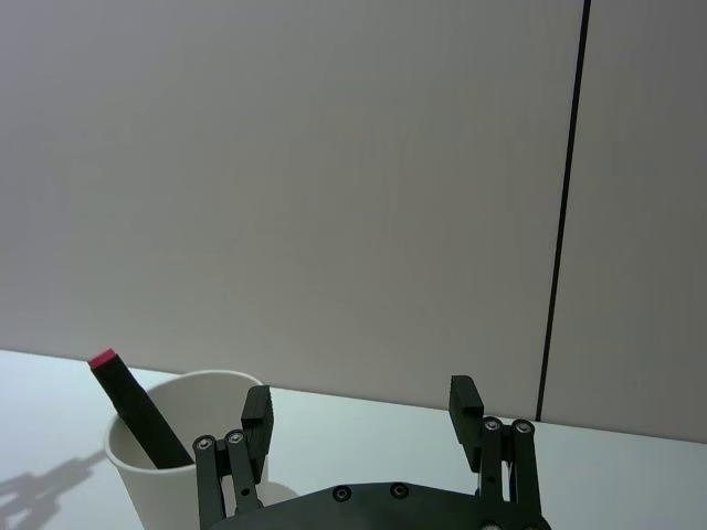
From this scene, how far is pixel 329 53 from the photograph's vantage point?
329 mm

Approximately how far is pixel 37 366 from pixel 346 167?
437 mm

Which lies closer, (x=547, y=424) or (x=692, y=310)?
(x=692, y=310)

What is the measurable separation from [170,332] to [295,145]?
25.6 cm

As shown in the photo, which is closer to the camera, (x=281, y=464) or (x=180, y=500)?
(x=180, y=500)

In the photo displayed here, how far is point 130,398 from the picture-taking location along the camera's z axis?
231 millimetres

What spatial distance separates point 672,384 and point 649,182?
17.1 cm

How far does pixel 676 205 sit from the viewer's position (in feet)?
0.994

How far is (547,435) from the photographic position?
0.379 meters

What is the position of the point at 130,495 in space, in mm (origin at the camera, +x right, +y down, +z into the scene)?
(-116, 121, 227)

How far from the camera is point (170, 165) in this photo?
40.0 cm

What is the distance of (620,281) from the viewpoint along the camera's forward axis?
1.088 ft

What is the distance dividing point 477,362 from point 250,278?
0.226m

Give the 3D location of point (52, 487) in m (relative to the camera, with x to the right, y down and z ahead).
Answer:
(-0.249, 0.186, 0.360)

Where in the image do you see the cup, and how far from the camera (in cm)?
(177,497), 21.5 cm

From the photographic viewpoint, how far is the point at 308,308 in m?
0.416

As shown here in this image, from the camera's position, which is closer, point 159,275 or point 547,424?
point 547,424

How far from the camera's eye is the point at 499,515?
0.309ft
